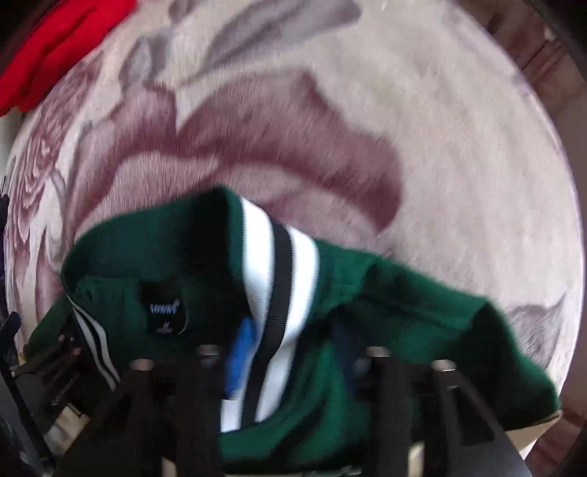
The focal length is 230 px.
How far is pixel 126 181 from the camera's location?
0.14 m

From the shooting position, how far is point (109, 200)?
133 mm

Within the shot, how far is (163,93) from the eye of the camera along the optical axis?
137 mm

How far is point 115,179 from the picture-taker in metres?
0.13
